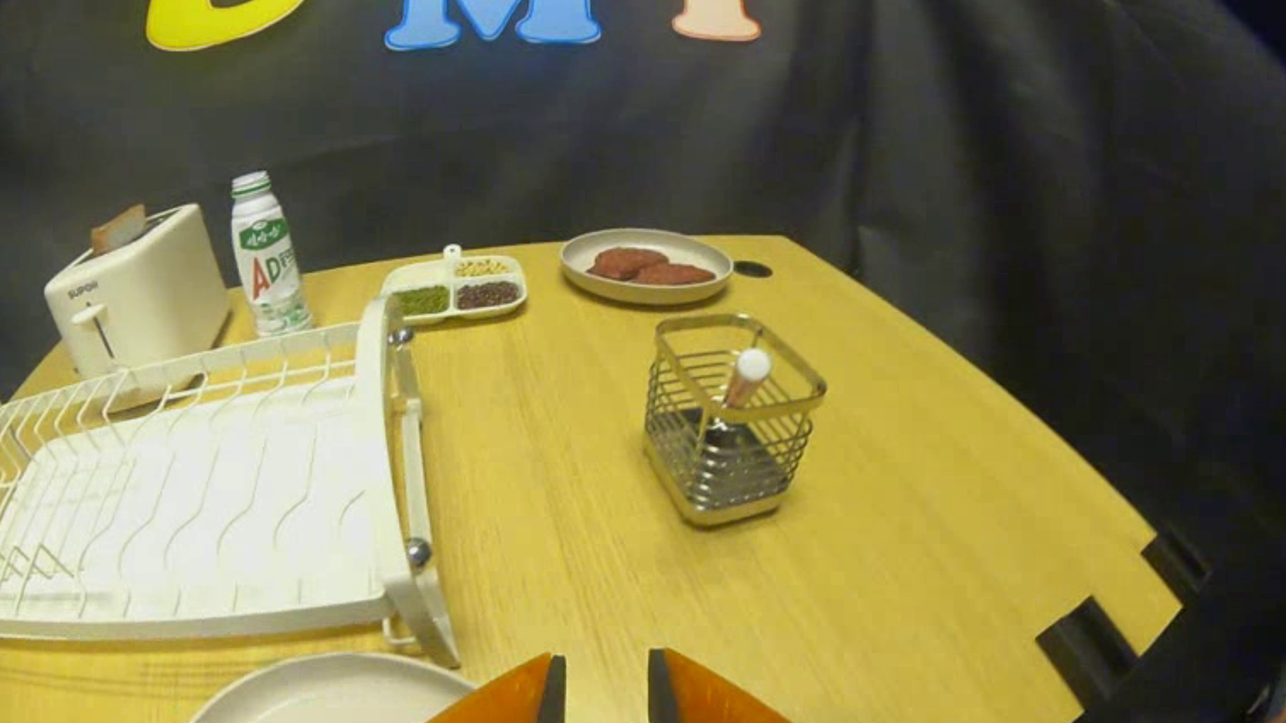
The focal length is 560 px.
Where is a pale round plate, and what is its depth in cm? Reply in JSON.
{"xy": [693, 253], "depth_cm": 64.8}
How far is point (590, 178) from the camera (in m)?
0.824
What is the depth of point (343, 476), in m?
0.323
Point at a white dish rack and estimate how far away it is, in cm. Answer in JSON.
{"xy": [185, 517], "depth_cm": 28.4}
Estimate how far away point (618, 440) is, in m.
0.377
